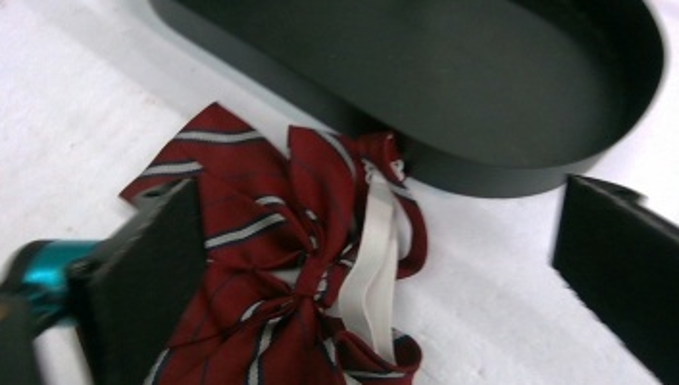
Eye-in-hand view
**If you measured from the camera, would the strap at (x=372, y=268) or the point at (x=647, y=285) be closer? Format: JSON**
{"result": "point at (x=647, y=285)"}

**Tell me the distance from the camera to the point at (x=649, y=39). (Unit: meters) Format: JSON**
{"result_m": 0.194}

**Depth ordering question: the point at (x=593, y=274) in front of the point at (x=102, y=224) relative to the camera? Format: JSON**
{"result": true}

